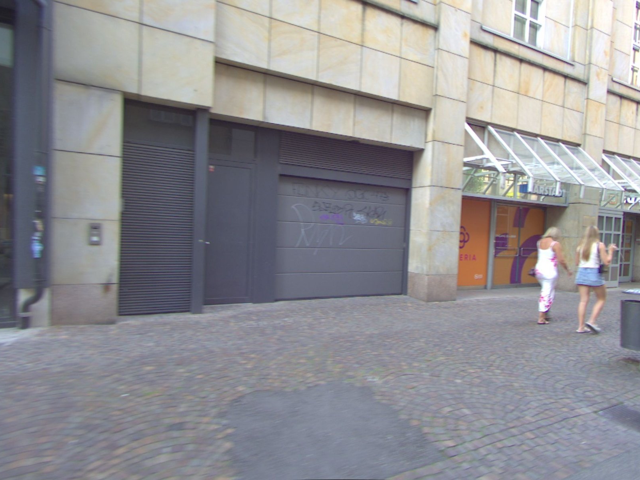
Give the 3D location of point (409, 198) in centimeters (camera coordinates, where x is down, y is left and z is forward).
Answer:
(-87, -197, 858)

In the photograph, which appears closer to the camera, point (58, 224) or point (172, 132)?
point (58, 224)

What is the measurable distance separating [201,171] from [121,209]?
1263 mm

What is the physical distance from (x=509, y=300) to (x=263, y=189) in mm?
5814

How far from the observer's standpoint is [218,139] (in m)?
6.86

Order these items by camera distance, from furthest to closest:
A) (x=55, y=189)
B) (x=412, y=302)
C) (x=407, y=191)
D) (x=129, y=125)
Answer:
(x=407, y=191) → (x=412, y=302) → (x=129, y=125) → (x=55, y=189)

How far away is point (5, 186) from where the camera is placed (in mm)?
5126

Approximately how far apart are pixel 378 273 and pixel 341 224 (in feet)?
4.47

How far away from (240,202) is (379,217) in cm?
305

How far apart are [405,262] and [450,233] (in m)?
1.15

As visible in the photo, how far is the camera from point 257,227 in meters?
7.20

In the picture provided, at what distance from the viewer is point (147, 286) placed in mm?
6094

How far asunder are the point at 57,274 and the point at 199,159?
2422mm

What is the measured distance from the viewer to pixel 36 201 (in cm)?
512

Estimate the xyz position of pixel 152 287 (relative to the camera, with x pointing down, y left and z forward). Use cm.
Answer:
(71, 257, 625)

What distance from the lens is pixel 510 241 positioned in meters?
10.7

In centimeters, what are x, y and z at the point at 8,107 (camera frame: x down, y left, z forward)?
(-154, 372, 499)

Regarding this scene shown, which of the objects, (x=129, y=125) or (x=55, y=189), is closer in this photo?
(x=55, y=189)

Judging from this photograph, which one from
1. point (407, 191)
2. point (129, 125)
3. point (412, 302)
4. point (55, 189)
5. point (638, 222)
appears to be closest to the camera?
point (55, 189)

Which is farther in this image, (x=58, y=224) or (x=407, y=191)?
(x=407, y=191)

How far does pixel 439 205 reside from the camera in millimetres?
8177

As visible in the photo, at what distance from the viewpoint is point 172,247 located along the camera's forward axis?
20.7 feet

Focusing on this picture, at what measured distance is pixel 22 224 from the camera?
201 inches
